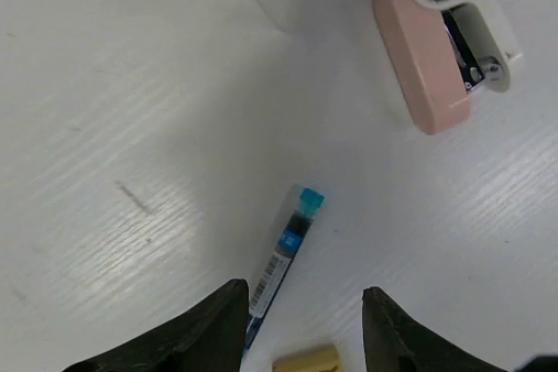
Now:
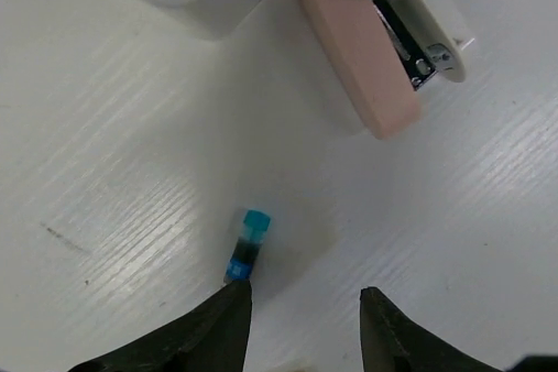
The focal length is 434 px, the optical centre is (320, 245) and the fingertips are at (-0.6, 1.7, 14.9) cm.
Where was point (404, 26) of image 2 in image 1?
[463, 38]
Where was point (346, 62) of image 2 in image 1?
[412, 62]
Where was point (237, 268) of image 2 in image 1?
[290, 238]
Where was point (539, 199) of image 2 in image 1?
[556, 205]
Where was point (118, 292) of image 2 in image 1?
[176, 252]
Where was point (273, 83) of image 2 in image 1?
[341, 75]
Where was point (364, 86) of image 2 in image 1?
[425, 85]
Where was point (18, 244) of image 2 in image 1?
[92, 199]
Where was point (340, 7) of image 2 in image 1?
[414, 14]
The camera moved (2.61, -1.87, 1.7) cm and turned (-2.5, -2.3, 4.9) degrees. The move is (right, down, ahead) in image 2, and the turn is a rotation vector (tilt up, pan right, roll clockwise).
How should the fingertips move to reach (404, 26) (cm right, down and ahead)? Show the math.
In image 1: (463, 38)
Lens distortion: small
Corrected for the turn = (463, 38) rotated by (2.5, 2.3, -4.9) degrees = (466, -2)
Parallax in x = 466 - 404 = 62 px
Pixels from centre = 466 - 320 = 146 px
Depth = (focal length * move right - pixels from centre * move ahead) / parallax = (434 * 2.61 - 146 * 1.7) / 62 = (1132.74 - 248.2) / 62 = 884.54 / 62 = 14.3 cm
Right of the camera = (x - centre x) * depth / focal length = (404 - 320) * 14.3 / 434 = 2.8 cm
Down from the camera = (y - centre y) * depth / focal length = (26 - 245) * 14.3 / 434 = -7.2 cm
Offset = (right, down, depth) - fingertips = (2.8, -7.2, 14.3) - (-0.6, 1.7, 14.9) = (3.4, -8.9, -0.6) cm
Between the fingers? no
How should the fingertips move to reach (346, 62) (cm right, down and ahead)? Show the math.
In image 1: (412, 62)
Lens distortion: small
Corrected for the turn = (412, 62) rotated by (2.5, 2.3, -4.9) degrees = (415, 29)
Parallax in x = 415 - 346 = 69 px
Pixels from centre = 415 - 320 = 95 px
Depth = (focal length * move right - pixels from centre * move ahead) / parallax = (434 * 2.61 - 95 * 1.7) / 69 = (1132.74 - 161.5) / 69 = 971.24 / 69 = 14.1 cm
Right of the camera = (x - centre x) * depth / focal length = (346 - 320) * 14.1 / 434 = 0.8 cm
Down from the camera = (y - centre y) * depth / focal length = (62 - 245) * 14.1 / 434 = -5.9 cm
Offset = (right, down, depth) - fingertips = (0.8, -5.9, 14.1) - (-0.6, 1.7, 14.9) = (1.4, -7.6, -0.8) cm
Between the fingers? no
